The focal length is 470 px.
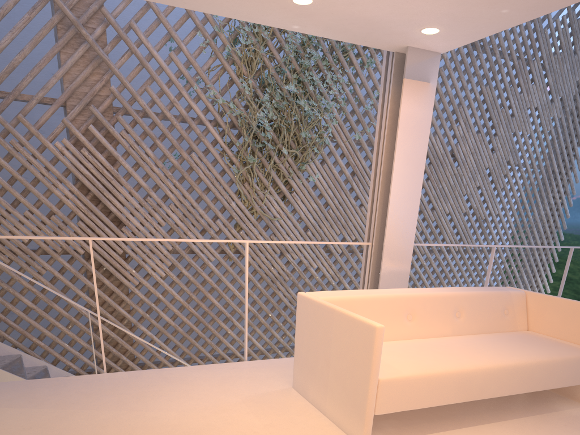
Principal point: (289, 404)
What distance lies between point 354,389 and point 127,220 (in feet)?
7.26

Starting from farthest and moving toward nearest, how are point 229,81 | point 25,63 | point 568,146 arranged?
1. point 568,146
2. point 25,63
3. point 229,81

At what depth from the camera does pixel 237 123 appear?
2953mm

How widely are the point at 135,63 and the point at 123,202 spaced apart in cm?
186

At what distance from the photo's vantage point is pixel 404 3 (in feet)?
4.37

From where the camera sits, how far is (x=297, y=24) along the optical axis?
1.53 m

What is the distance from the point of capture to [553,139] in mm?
4409

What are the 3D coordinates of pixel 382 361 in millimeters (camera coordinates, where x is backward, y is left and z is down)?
(-1364, -269, -127)

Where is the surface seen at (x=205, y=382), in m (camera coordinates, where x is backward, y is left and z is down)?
(-1.73, 0.32, -0.09)

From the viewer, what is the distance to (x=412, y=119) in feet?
5.85

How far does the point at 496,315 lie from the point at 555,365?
0.37m

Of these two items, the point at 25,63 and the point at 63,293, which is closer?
the point at 63,293

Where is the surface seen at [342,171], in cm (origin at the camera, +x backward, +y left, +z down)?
(-346, -39, -173)

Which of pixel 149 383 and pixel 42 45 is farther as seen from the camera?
pixel 42 45

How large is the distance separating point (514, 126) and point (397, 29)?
3.29m

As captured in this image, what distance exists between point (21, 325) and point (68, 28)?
2473mm

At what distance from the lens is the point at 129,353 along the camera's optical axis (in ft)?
10.5

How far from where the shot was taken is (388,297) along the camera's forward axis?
161cm

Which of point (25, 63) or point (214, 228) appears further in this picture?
point (25, 63)

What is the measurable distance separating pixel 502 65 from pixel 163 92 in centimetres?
286

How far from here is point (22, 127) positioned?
365cm

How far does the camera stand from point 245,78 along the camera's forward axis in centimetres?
290

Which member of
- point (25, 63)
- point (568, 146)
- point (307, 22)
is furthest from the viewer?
point (568, 146)
